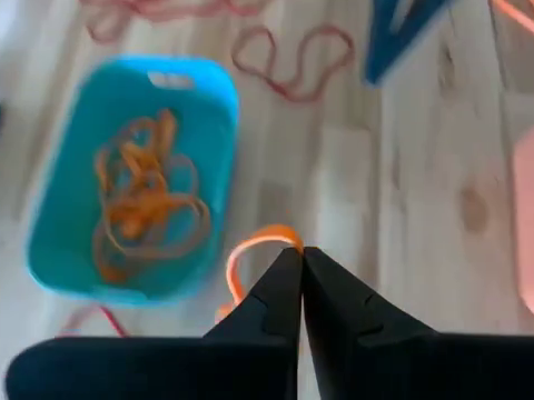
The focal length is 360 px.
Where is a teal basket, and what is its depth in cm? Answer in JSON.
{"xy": [120, 96], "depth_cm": 25.5}
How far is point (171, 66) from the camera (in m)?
0.236
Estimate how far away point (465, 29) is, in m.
0.299
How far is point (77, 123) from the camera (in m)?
0.229
